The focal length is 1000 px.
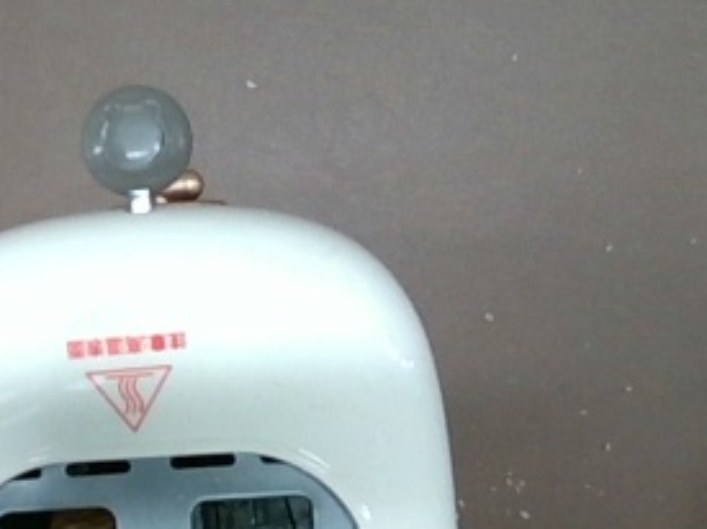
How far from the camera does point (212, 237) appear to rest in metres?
0.20

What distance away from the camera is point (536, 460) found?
37.5 cm

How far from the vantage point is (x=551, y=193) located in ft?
1.23

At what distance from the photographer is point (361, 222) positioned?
1.204 ft

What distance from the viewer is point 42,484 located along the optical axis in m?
0.20

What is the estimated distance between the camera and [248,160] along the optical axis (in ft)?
1.19

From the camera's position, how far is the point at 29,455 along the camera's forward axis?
0.634 ft

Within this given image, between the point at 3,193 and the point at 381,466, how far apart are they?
20.8 centimetres

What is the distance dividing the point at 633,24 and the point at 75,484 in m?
0.27

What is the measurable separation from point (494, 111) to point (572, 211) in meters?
0.04

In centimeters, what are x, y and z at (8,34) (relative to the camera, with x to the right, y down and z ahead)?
(-12.3, -8.2, 35.0)

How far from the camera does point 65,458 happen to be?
194 millimetres

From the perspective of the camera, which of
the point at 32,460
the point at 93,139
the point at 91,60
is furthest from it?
the point at 91,60

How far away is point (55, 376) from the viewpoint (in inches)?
7.59

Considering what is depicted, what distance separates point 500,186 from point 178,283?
0.20m

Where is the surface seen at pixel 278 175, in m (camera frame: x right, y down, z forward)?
(-0.028, -0.031, 0.363)

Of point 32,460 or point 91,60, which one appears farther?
point 91,60

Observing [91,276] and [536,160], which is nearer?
[91,276]

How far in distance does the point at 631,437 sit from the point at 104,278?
24.5 centimetres

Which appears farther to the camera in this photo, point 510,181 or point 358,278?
point 510,181

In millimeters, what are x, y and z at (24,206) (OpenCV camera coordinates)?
(-119, -21, 351)

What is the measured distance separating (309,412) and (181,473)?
0.03 m

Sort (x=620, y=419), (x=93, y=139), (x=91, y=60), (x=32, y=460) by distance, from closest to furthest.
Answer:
(x=32, y=460), (x=93, y=139), (x=91, y=60), (x=620, y=419)
